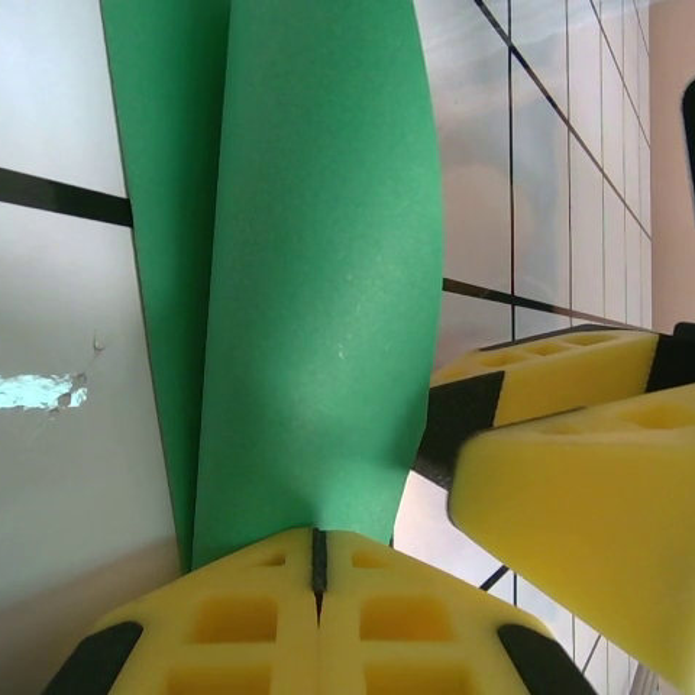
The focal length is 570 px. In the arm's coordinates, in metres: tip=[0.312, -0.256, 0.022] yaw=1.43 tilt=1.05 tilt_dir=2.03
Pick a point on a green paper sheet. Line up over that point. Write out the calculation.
Green paper sheet: pixel (329, 267)
Going straight down, the gripper lands at: (257, 546)
Error right in the picture ≈ -0.014 m, ignoring height (the point only appears right of the landing spot because of the viewpoint)
Error up in the picture ≈ 0.046 m
Picture right, in the arm's axes = (cos(yaw), sin(yaw)) = (cos(1.43), sin(1.43)) = (0.140, 0.990)
Picture up, in the arm's axes = (-sin(yaw), cos(yaw)) = (-0.990, 0.140)
Move = error right * picture right + error up * picture up = -0.014 * (0.140, 0.990) + 0.046 * (-0.990, 0.140) = (-0.048, -0.007) m
New position = tip + move = (0.312, -0.256) + (-0.048, -0.007) = (0.264, -0.263) m
Length of the move = sqrt((-0.048)^2 + (-0.007)^2) = 0.049 m
Lined up already (within 0.02 m)? 0.049 >= 0.02, so no
